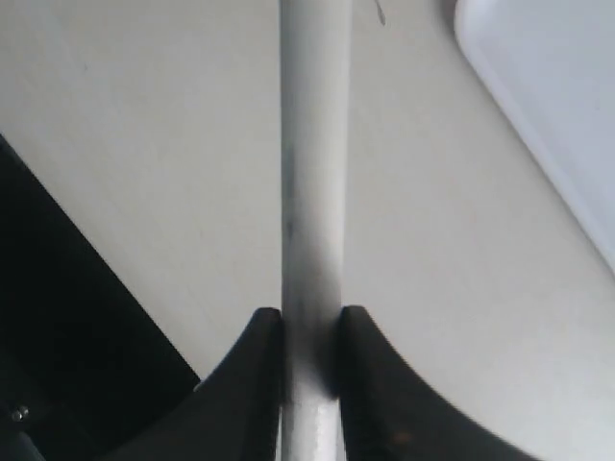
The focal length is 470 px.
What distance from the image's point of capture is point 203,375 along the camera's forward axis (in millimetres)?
310

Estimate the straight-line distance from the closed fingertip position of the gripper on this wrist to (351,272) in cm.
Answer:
16.6

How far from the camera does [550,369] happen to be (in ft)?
0.933

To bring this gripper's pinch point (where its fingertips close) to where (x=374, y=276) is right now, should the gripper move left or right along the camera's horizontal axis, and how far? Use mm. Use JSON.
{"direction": "right", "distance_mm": 39}

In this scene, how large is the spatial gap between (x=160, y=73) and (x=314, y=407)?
22.2 cm

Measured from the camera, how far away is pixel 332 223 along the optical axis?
3.86 inches

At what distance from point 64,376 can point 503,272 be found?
0.939 feet

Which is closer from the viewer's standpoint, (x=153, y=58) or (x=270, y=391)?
(x=270, y=391)

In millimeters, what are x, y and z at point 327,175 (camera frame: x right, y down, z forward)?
(4, -8, 96)

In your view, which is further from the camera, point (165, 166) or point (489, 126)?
point (165, 166)

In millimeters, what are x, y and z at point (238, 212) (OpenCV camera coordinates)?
(-40, 0, 283)

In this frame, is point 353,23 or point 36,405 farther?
point 36,405

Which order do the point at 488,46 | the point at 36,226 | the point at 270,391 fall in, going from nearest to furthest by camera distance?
the point at 270,391, the point at 488,46, the point at 36,226

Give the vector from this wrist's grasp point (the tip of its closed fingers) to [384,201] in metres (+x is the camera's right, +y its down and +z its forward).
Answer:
(0.044, -0.040, 0.153)

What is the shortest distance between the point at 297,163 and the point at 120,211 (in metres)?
0.225

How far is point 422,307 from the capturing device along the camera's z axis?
0.933ft

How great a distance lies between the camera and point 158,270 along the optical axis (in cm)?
29.6

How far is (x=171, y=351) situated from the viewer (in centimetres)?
30.7

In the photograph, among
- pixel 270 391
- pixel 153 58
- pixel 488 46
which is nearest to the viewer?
pixel 270 391

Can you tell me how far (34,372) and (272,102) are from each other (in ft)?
0.784

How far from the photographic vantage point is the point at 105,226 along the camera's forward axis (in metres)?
0.294

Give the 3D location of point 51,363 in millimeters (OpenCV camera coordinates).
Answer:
(-168, 100, 316)

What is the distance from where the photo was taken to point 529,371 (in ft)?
0.938

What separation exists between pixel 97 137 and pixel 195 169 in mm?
61

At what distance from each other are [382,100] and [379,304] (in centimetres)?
12.0

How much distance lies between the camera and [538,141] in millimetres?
255

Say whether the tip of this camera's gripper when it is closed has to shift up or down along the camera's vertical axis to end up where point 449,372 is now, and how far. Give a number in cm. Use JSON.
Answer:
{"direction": "down", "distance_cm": 6.4}
